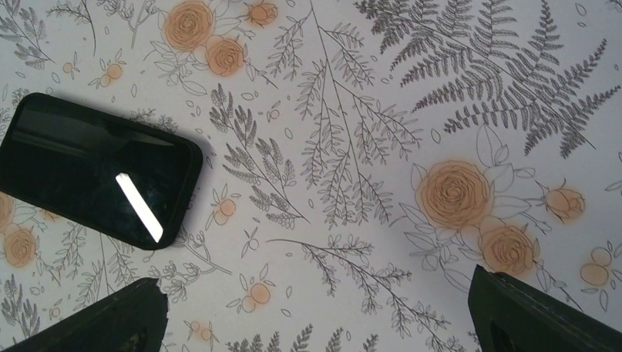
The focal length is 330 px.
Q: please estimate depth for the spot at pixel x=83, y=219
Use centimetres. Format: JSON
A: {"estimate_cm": 22.1}
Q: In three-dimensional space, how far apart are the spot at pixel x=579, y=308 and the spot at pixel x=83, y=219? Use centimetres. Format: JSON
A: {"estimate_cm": 29.9}
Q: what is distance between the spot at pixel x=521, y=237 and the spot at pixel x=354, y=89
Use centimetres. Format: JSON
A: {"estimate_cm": 12.8}
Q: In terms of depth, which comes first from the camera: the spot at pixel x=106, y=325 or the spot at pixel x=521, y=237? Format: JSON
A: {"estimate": "spot at pixel x=106, y=325"}
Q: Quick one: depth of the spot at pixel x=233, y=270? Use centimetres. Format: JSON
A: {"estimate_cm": 20.8}
